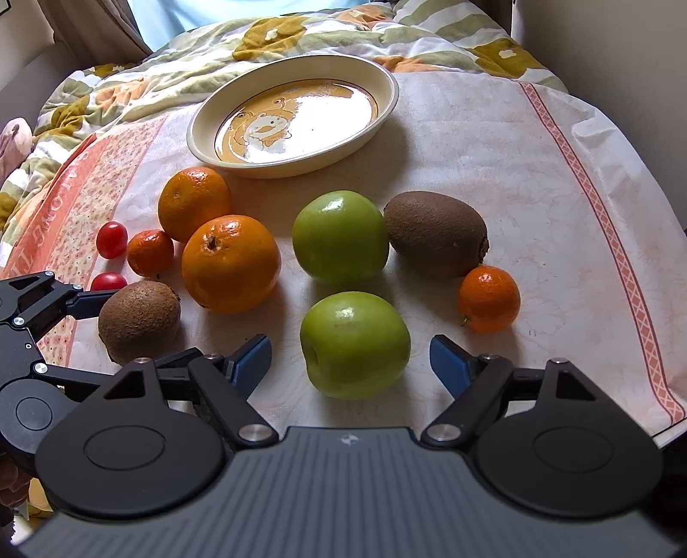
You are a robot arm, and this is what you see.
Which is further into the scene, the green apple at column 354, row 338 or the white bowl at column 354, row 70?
The white bowl
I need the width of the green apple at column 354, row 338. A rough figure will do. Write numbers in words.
Fifty millimetres
